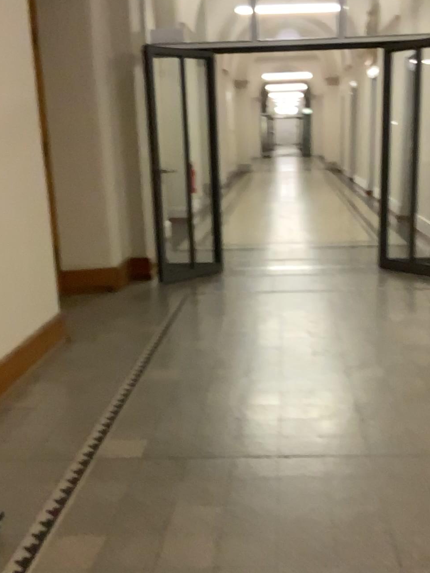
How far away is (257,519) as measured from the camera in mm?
2586

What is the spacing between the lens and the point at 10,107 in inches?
156

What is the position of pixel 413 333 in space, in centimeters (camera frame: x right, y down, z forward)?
(135, 32, 477)

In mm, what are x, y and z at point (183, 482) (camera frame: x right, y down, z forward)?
(-125, 801, 2894)

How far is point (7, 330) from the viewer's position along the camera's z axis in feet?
12.8

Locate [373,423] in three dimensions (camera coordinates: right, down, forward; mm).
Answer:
(766, 660, 3388)

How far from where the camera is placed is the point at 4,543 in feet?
8.27

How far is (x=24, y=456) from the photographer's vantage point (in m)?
3.22

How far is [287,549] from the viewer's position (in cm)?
239

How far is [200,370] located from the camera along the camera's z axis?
428cm

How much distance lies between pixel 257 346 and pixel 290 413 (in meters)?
1.12

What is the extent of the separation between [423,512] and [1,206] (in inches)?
102

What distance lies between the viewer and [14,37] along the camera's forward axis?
4.08 m

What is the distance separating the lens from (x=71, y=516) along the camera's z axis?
268 cm

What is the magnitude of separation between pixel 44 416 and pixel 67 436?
32 centimetres
